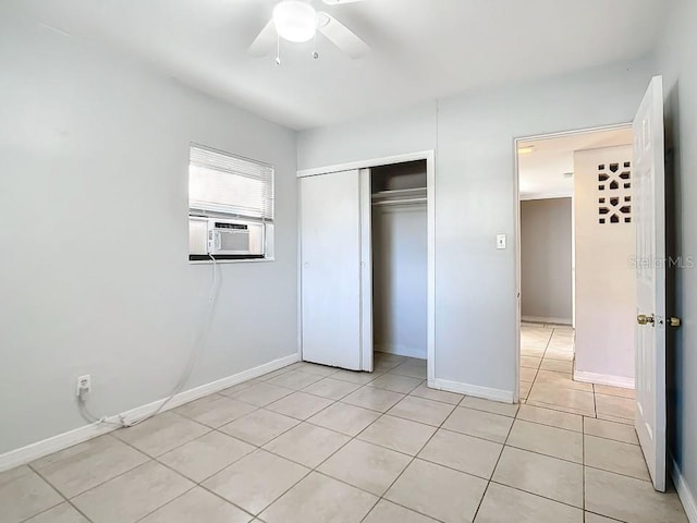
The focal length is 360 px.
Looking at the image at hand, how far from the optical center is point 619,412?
2.68 m

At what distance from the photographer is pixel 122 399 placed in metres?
2.48

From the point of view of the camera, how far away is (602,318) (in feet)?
10.9

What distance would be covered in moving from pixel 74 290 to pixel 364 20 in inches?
94.0

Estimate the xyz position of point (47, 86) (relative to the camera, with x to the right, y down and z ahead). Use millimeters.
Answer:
(-1789, -1038, 2133)

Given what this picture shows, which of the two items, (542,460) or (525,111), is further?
(525,111)

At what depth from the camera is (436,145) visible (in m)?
3.17

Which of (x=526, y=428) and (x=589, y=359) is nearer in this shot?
(x=526, y=428)

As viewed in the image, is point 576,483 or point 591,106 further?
point 591,106

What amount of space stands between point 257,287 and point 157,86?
72.5 inches

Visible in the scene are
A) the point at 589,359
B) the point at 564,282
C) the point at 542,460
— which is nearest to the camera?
the point at 542,460

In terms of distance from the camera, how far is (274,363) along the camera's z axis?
371 centimetres

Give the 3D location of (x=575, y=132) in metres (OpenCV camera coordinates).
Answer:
(1.67, -0.95, 2.65)

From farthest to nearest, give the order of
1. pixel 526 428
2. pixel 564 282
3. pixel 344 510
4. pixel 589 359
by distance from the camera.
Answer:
1. pixel 564 282
2. pixel 589 359
3. pixel 526 428
4. pixel 344 510

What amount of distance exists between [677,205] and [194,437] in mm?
3068

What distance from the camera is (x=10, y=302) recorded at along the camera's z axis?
200 centimetres

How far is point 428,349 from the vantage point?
127 inches

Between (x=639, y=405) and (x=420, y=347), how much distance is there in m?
2.21

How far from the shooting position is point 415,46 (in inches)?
91.4

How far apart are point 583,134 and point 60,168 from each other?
357cm

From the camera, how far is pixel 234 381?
328cm

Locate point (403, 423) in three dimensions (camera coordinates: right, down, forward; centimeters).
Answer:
(39, 114, 253)

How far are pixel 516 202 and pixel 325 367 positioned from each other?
2.45m
